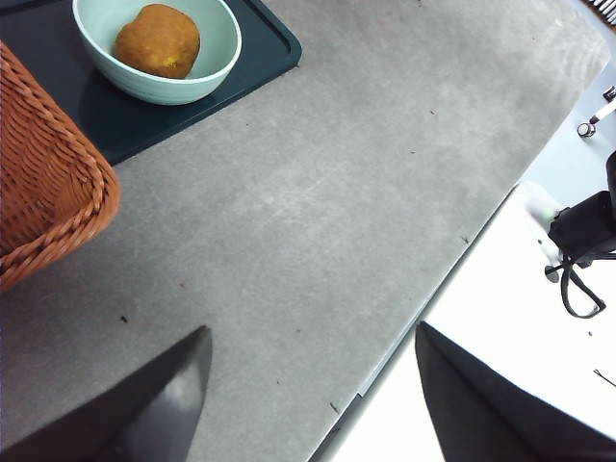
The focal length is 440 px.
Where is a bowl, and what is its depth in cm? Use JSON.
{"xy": [226, 53], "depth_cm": 36.2}
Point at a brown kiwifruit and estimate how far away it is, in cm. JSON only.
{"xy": [158, 39], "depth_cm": 33.2}
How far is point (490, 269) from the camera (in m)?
0.430
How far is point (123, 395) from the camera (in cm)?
8.5
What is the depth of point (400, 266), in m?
0.395
